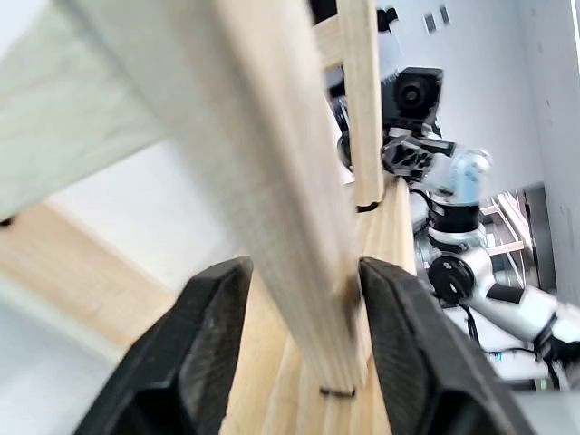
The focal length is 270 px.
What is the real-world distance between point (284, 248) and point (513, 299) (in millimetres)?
429

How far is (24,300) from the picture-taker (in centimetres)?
13.1

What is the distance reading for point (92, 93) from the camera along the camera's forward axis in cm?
6.2

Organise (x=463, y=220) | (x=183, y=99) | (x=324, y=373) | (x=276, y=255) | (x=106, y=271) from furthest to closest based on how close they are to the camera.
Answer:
(x=463, y=220) → (x=106, y=271) → (x=324, y=373) → (x=276, y=255) → (x=183, y=99)

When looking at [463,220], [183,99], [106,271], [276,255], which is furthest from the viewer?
[463,220]

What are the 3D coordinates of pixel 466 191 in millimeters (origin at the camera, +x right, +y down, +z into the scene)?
(202, -58, 334)

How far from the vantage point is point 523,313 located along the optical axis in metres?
0.365

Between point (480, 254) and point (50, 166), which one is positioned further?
point (480, 254)

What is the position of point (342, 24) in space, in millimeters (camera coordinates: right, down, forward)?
(27, -137, 175)

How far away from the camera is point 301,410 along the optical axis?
111mm

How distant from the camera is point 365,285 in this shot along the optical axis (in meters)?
0.092

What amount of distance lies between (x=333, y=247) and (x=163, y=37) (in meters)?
0.058

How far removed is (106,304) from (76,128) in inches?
4.50

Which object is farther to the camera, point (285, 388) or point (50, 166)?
point (285, 388)

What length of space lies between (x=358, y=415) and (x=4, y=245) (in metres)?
0.168

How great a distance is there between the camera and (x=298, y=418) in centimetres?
11.0

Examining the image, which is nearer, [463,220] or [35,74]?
[35,74]

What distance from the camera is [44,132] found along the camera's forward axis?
0.072 meters

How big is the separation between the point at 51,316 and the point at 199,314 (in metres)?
0.119

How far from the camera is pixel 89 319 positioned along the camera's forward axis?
0.141m

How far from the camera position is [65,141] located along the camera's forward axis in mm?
73

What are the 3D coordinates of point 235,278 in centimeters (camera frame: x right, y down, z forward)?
(-1.9, 1.2, 8.1)

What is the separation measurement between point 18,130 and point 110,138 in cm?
2.8
